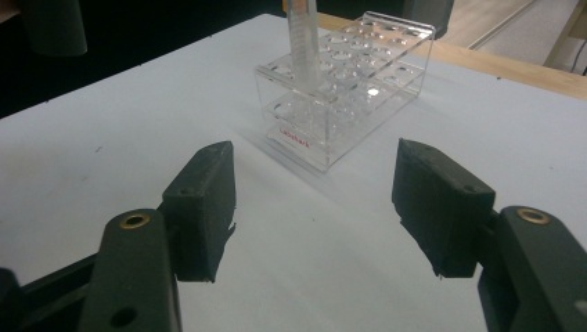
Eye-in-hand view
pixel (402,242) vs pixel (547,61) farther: Pixel (547,61).
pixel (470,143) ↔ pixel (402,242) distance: 12.9 centimetres.
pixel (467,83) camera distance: 33.6 centimetres.
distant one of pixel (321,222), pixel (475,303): Pixel (321,222).
